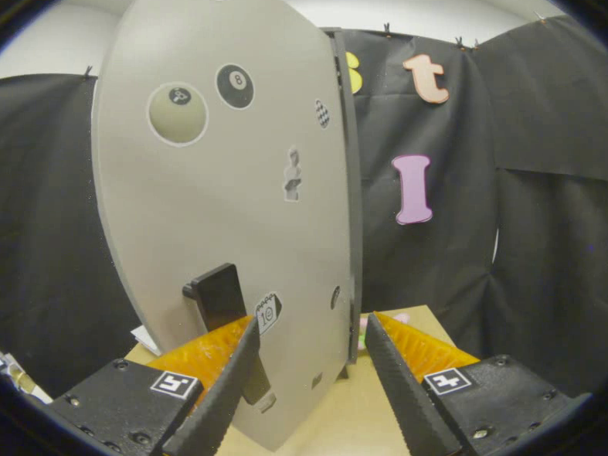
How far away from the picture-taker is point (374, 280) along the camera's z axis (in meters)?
1.04

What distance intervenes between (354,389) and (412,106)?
1135 millimetres

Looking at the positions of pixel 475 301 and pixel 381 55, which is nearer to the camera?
pixel 381 55

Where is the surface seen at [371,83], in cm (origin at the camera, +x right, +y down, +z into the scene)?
(26.9, -65.8, 80.2)

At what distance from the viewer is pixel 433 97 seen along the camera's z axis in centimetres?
78.1

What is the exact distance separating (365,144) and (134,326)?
4.652ft

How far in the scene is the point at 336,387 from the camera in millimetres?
542

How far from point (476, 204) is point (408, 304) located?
61.0 cm

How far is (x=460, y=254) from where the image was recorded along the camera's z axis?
0.94 metres

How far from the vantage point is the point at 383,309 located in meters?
1.08

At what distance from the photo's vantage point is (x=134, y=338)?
2.924ft

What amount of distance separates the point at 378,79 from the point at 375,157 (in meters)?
0.38

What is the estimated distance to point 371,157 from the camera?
0.90 meters

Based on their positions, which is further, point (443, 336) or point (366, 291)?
point (366, 291)

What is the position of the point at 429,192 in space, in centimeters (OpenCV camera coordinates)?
(50.5, -16.1, 89.7)

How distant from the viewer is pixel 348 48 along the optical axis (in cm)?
75.3
